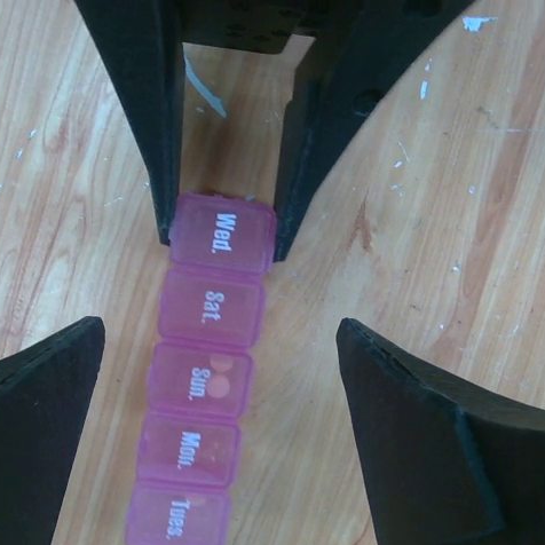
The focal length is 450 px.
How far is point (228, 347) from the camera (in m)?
0.175
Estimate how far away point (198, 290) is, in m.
0.170
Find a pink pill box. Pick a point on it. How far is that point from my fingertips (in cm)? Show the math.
Where the fingertips would meet: at (218, 330), depth ≈ 14.9 cm
Pink pill box: at (166, 518), depth ≈ 17.5 cm
Forward = object depth - fingertip depth = 17.5 - 14.9 = 2.6 cm
Right of the fingertips ≈ -2.2 cm
Down from the fingertips ≈ 7.8 cm
Total distance = sqrt(forward^2 + right^2 + down^2) = sqrt(2.6^2 + (-2.2)^2 + 7.8^2) = 8.5 cm
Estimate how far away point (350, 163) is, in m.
0.211
